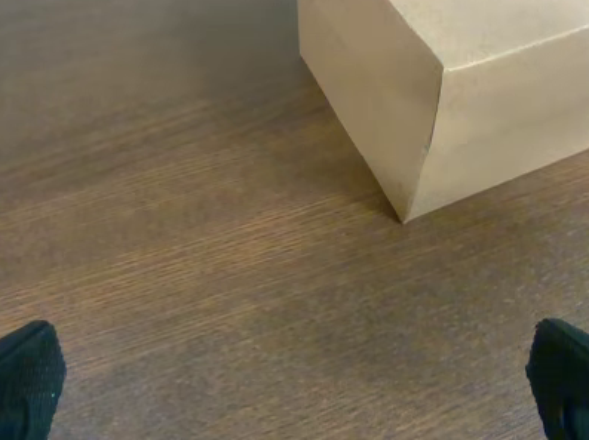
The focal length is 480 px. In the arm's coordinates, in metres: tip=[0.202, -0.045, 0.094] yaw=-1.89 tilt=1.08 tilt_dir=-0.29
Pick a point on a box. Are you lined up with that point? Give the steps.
Box: at (520, 30)
Going straight down, the gripper lands at: (311, 427)
Error right in the picture ≈ 0.070 m
Error up in the picture ≈ 0.102 m
Picture right, in the arm's axes = (cos(yaw), sin(yaw)) = (cos(-1.89), sin(-1.89)) = (-0.314, -0.949)
Picture up, in the arm's axes = (-sin(yaw), cos(yaw)) = (0.949, -0.314)
Move = error right × picture right + error up × picture up = 0.070 × (-0.314, -0.949) + 0.102 × (0.949, -0.314) = (0.075, -0.098) m
Goal = tip + move = (0.202, -0.045) + (0.075, -0.098) = (0.277, -0.143) m
Length of the move = √(0.075² + (-0.098)²) = 0.123 m
Lined up (within 0.02 m)? 0.123 ≥ 0.02, so no
